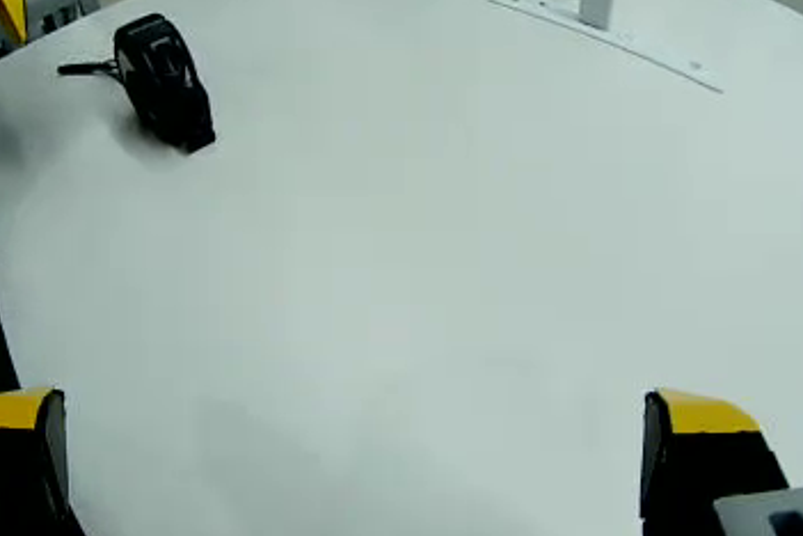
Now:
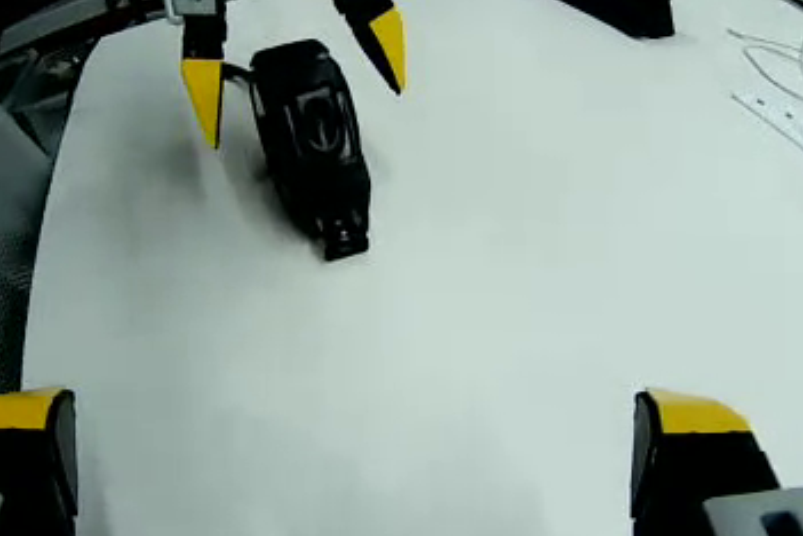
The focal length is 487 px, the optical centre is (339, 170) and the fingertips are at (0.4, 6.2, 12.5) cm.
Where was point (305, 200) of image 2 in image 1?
[167, 119]
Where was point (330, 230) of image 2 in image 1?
[187, 133]
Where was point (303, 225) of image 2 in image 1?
[167, 138]
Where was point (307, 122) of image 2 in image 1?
[159, 59]
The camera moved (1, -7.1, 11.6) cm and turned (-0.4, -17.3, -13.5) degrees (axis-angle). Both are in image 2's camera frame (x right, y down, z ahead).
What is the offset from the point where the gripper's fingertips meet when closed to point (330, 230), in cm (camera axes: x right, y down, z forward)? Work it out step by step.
In image 1: (187, 133)
Lens distortion: small
Corrected for the turn = (187, 133) rotated by (0.4, 17.3, 13.5) degrees = (350, 115)
Parallax in y = 115 - 230 = -115 px
Pixels from centre = 115 - 170 = -55 px
Depth = (focal length × move down - pixels from centre × move ahead) / parallax = (487 × (-7.1) - (-55) × 11.6) / (-115) = (-3457.7 - (-638)) / (-115) = -2819.7 / (-115) = 24.5 cm
Right of the camera = (x - centre x) × depth / focal length = (330 - 339) × 24.5 / 487 = -0.5 cm
Down from the camera = (y - centre y) × depth / focal length = (230 - 170) × 24.5 / 487 = 3.0 cm
Offset = (right, down, depth) - fingertips = (-0.5, 3.0, 24.5) - (0.4, 6.2, 12.5) = (-0.9, -3.2, 12.0) cm
If I closed now, would that point be between the fingertips? no
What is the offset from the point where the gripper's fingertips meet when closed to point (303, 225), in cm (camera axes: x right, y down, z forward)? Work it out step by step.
In image 1: (167, 138)
Lens distortion: small
Corrected for the turn = (167, 138) rotated by (0.4, 17.3, 13.5) degrees = (331, 116)
Parallax in y = 116 - 225 = -109 px
Pixels from centre = 116 - 170 = -54 px
Depth = (focal length × move down - pixels from centre × move ahead) / parallax = (487 × (-7.1) - (-54) × 11.6) / (-109) = (-3457.7 - (-626.4)) / (-109) = -2831.3 / (-109) = 26.0 cm
Right of the camera = (x - centre x) × depth / focal length = (303 - 339) × 26.0 / 487 = -1.9 cm
Down from the camera = (y - centre y) × depth / focal length = (225 - 170) × 26.0 / 487 = 2.9 cm
Offset = (right, down, depth) - fingertips = (-1.9, 2.9, 26.0) - (0.4, 6.2, 12.5) = (-2.3, -3.3, 13.5) cm
If I closed now, would that point be between the fingertips? no
